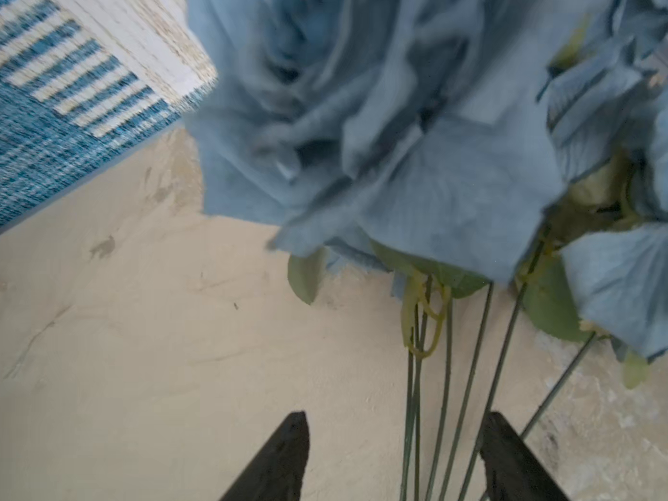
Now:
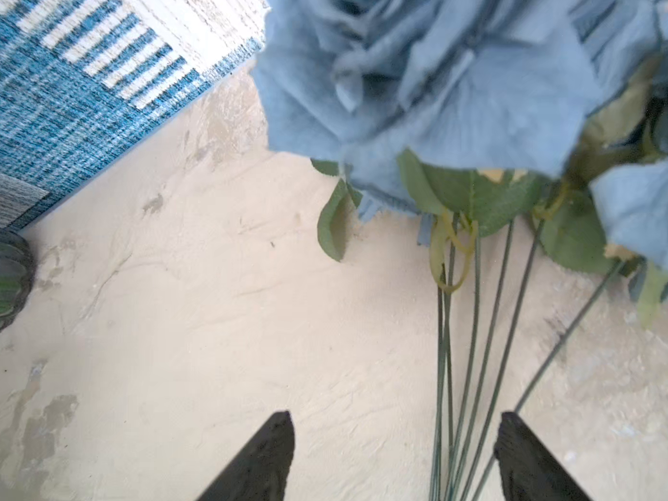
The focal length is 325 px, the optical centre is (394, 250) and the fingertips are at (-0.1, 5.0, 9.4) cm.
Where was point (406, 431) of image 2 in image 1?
out of view
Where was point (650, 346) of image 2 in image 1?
[647, 457]
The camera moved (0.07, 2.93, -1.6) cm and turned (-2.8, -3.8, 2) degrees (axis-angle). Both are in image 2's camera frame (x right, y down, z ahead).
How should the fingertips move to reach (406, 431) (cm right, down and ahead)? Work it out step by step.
In image 1: out of view, so can't triangulate
Estimated depth ≈ 17.0 cm
Right of the camera ≈ 0.6 cm
Down from the camera ≈ 8.8 cm
Offset = (right, down, depth) - fingertips = (0.6, 8.8, 17.0) - (-0.1, 5.0, 9.4) = (0.7, 3.8, 7.6) cm
If I closed now, would that point be between the fingertips? no
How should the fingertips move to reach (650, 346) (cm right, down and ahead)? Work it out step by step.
In image 1: (647, 457)
Lens distortion: small
Corrected for the turn = (647, 457) rotated by (2.8, 3.8, -2) degrees = (682, 437)
Shift in y = 437 - 346 = 91 px
Pixels from centre = 437 - 250 = 187 px
Depth = (focal length · move down - pixels from centre · move ahead) / shift = (325 · 2.93 - 187 · (-1.6)) / 91 = (952.25 - (-299.2)) / 91 = 1251.45 / 91 = 13.8 cm
Right of the camera ≈ 10.9 cm
Down from the camera ≈ 3.8 cm
Offset = (right, down, depth) - fingertips = (10.9, 3.8, 13.8) - (-0.1, 5.0, 9.4) = (11.0, -1.2, 4.4) cm
If I closed now, would that point be between the fingertips? no
